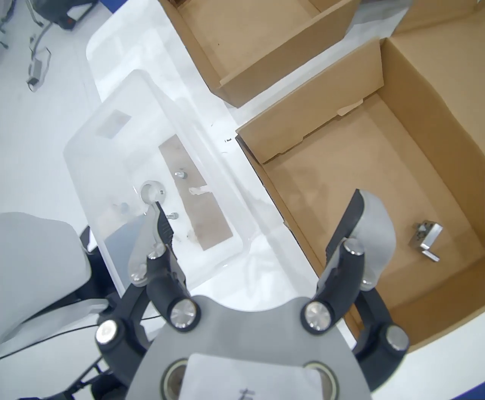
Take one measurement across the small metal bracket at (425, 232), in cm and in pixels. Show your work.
Real size ~ 4.4 cm
Opposite edges: (424, 255), (427, 220)
Size in pixels = sqrt((427 - 424)**2 + (255 - 220)**2) = 35 px
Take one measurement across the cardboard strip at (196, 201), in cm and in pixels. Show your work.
Real size ~ 21.6 cm
Opposite edges: (166, 141), (218, 244)
Size in pixels = sqrt((218 - 166)**2 + (244 - 141)**2) = 115 px
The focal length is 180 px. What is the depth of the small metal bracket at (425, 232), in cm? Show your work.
Depth = focal length * real size / size in pixels = 180 * 4.4 / 35 = 22.6 cm
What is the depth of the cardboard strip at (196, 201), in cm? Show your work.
Depth = focal length * real size / size in pixels = 180 * 21.6 / 115 = 33.8 cm
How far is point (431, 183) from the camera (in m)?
0.234
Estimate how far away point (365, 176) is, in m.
0.255
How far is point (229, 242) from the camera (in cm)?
30.2
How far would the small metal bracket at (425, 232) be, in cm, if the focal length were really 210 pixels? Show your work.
Depth = focal length * real size / size in pixels = 210 * 4.4 / 35 = 26.4 cm
